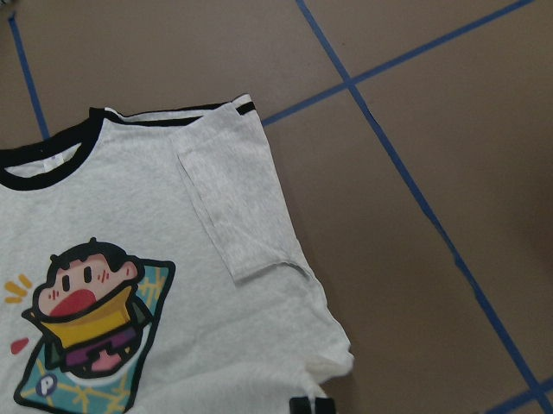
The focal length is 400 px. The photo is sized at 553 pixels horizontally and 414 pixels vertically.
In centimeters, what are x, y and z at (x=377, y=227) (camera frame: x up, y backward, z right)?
(-2.5, -46.1, 11.5)

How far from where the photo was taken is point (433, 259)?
444 mm

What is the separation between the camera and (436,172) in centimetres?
47.2

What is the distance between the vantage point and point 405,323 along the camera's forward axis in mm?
427

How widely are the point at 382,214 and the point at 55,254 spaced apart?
0.40 m

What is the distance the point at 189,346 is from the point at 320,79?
0.37 meters

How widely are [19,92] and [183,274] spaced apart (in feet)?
1.22

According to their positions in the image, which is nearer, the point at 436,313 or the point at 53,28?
the point at 436,313

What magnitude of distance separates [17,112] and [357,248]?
1.647ft

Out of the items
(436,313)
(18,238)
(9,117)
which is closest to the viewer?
(436,313)

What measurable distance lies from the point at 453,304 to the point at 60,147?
523mm

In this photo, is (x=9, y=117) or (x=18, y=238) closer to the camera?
(x=18, y=238)

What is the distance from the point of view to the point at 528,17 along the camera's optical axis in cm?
52.1

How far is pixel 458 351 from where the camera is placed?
0.41m

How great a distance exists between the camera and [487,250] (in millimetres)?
440

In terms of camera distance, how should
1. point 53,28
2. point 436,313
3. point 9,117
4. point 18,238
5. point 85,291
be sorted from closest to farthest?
1. point 436,313
2. point 85,291
3. point 18,238
4. point 9,117
5. point 53,28

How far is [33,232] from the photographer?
50.0 centimetres

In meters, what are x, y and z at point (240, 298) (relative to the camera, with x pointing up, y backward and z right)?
(-0.105, -0.448, -0.041)

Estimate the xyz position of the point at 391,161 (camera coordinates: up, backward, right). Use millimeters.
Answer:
(53, -482, 138)

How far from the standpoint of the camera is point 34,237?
0.50 metres

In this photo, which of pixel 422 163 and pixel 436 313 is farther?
pixel 422 163

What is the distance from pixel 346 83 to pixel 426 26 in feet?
0.45

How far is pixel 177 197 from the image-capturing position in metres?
0.49
